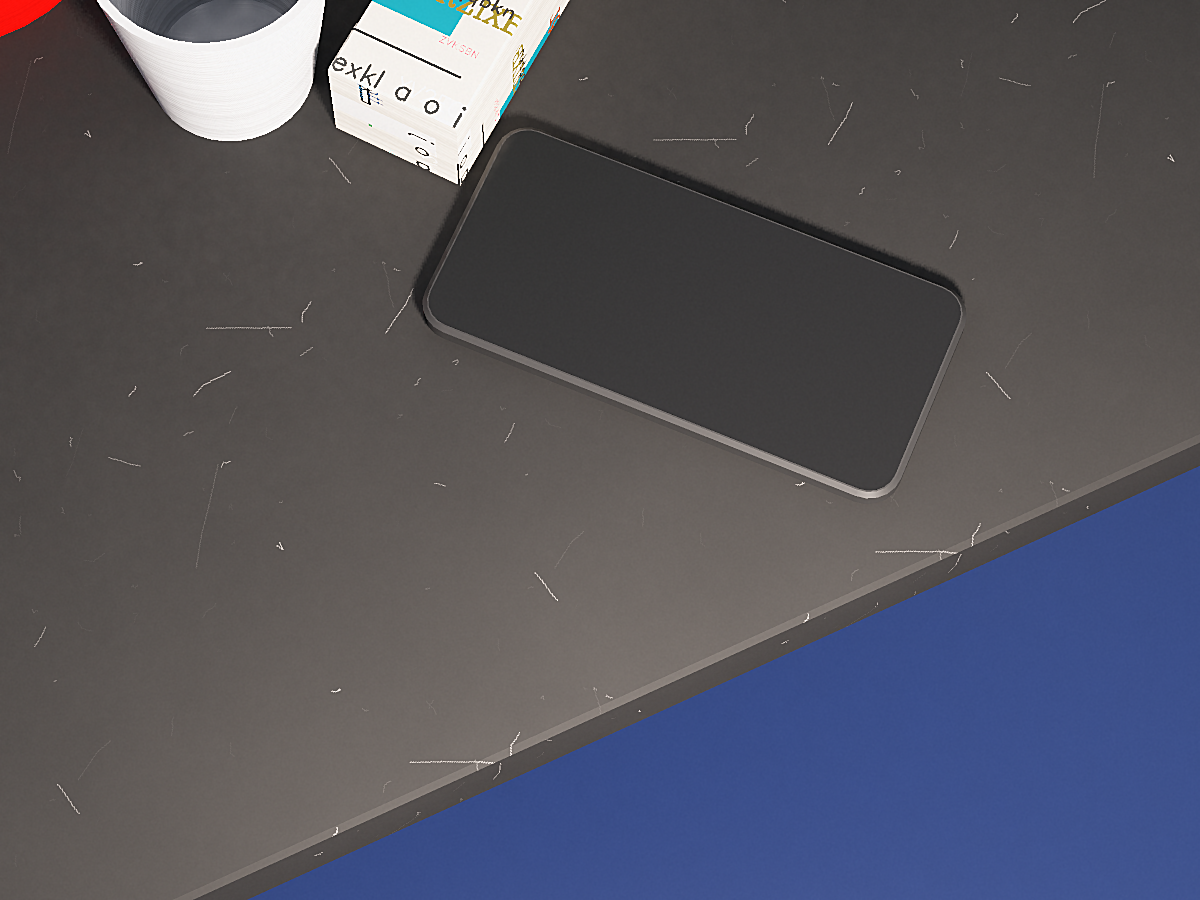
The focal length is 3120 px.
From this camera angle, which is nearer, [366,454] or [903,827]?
[366,454]

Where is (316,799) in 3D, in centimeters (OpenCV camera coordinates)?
(-8.4, 10.4, 92.8)

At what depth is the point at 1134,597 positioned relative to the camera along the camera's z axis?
1.74 m

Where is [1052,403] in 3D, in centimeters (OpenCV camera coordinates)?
(14.2, -1.5, 97.8)

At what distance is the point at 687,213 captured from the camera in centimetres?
99.2

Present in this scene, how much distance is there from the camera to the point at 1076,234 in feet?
3.28

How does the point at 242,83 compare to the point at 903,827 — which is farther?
the point at 903,827

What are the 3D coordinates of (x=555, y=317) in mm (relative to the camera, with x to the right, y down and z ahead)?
(-14, -42, 978)

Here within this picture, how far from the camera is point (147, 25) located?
100.3 centimetres

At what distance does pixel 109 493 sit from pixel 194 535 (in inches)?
1.19

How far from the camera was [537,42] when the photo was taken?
101.4cm

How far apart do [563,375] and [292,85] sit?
12.7 centimetres

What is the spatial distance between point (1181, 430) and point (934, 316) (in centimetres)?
8.5

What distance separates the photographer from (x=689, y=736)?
1.71m

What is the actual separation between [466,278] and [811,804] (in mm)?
767

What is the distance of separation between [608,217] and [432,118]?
6.6cm

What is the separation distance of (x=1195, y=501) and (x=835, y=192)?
31.77 inches

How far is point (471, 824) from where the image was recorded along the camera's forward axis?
66.40 inches

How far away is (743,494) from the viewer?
0.97 m

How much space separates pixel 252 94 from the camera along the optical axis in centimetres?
97.3
